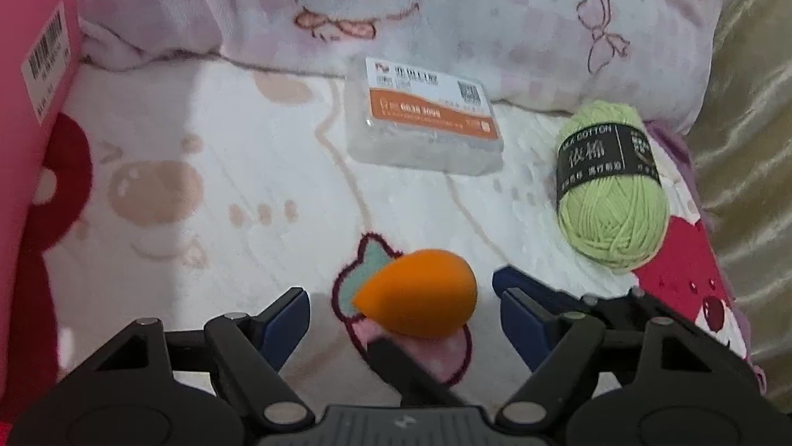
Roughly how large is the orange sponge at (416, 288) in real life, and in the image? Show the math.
Physical size ≈ 4.4 cm
Edges: (383, 268), (467, 320)
Size in pixels = √((467 - 383)² + (320 - 268)²) = 99 px
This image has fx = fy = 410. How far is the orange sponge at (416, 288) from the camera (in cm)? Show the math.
Distance = focal length · physical size / size in pixels = 410 · 4.4 / 99 = 18.2 cm
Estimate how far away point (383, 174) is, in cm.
22.5
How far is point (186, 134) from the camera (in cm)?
18.8
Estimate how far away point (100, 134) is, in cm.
16.5
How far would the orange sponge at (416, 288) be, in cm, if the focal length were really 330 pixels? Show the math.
Distance = focal length · physical size / size in pixels = 330 · 4.4 / 99 = 14.7 cm
